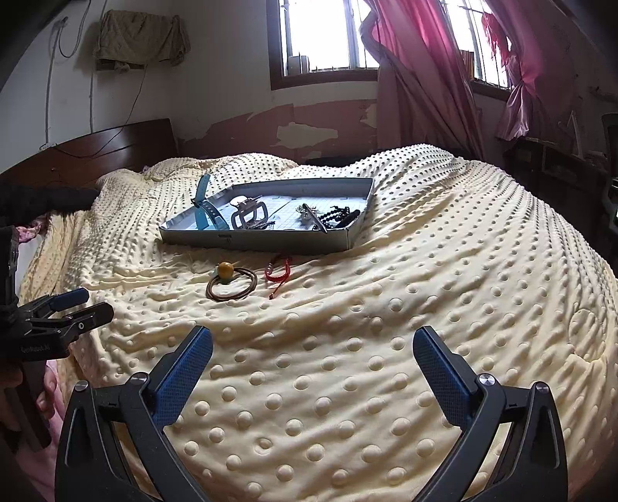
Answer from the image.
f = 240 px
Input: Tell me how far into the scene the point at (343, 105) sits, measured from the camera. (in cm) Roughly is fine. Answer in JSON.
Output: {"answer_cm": 113}
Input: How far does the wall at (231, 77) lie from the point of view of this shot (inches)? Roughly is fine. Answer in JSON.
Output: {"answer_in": 46}
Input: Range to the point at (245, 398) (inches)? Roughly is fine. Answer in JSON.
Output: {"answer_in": 5}
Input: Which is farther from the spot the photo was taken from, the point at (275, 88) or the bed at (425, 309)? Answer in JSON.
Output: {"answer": "point at (275, 88)"}
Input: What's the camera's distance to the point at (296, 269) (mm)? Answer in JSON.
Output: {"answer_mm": 232}
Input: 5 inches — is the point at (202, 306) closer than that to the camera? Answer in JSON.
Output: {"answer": false}
